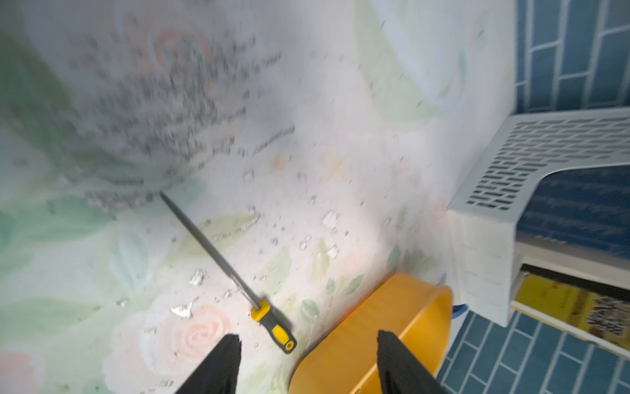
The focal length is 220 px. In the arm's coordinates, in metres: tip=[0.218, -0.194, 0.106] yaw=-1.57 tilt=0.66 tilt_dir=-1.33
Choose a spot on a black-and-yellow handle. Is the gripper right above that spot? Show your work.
Black-and-yellow handle: pixel (263, 316)
Where the gripper would land: (234, 245)
Error right in the image ≈ 0.014 m
Error up in the image ≈ -0.063 m
Image right, in the arm's axes = (cos(yaw), sin(yaw)) = (cos(-1.57), sin(-1.57)) = (0.001, -1.000)
Image up, in the arm's axes = (-sin(yaw), cos(yaw)) = (1.000, 0.001)
Move = error right × image right + error up × image up = 0.014 × (0.001, -1.000) + (-0.063) × (1.000, 0.001) = (-0.063, -0.014) m
Target = tip + move = (0.218, -0.194) + (-0.063, -0.014) = (0.155, -0.208) m
Length of the move = √((-0.063)² + (-0.014)²) = 0.065 m
Lined up (within 0.02 m)? 0.065 ≥ 0.02, so no
